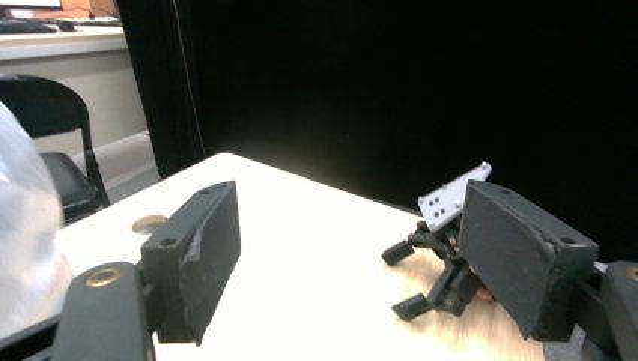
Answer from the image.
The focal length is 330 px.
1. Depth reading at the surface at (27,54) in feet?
3.9 feet
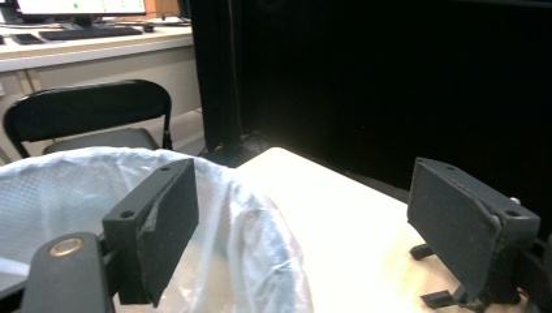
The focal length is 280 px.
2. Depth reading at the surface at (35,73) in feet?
3.7 feet
